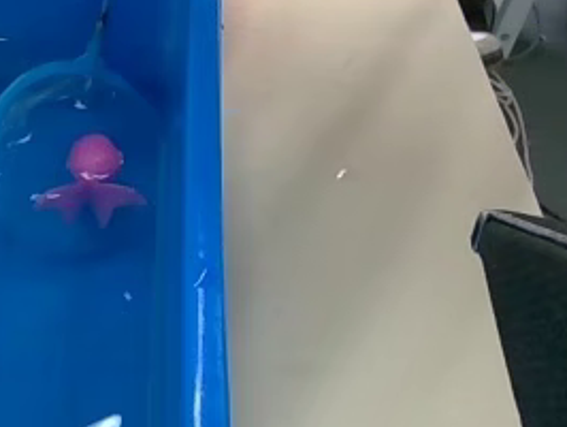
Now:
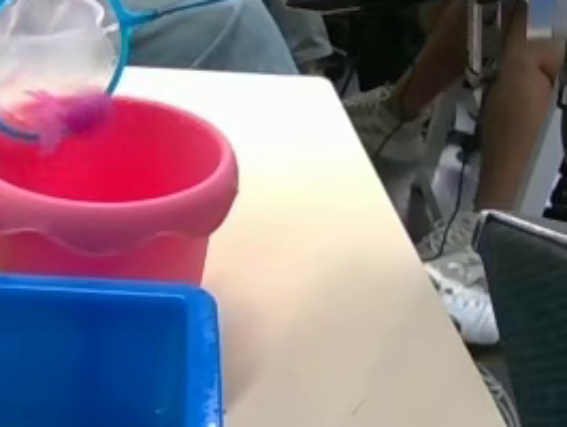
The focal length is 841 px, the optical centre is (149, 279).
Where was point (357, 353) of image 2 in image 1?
[355, 13]
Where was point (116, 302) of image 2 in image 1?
out of view
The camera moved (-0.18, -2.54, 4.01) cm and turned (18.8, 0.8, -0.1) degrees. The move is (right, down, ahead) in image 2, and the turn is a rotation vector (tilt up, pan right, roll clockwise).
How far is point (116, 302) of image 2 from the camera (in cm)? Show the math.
In image 1: out of view, so can't triangulate
Depth by eye: about 27.4 cm
